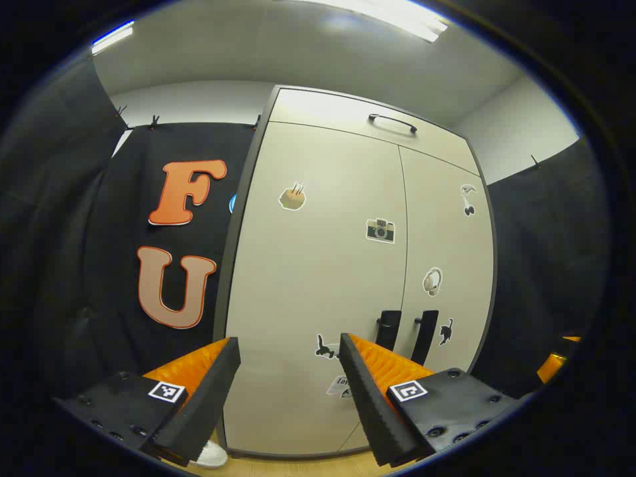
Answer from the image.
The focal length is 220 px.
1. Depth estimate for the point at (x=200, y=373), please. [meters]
0.077 m
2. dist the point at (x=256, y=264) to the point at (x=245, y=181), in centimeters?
14.3 cm
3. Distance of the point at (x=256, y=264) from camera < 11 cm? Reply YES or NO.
NO
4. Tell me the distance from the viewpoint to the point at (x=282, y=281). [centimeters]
27.5 cm
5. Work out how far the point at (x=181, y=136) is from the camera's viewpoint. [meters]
0.696 m
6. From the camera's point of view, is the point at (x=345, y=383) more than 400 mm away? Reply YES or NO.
NO
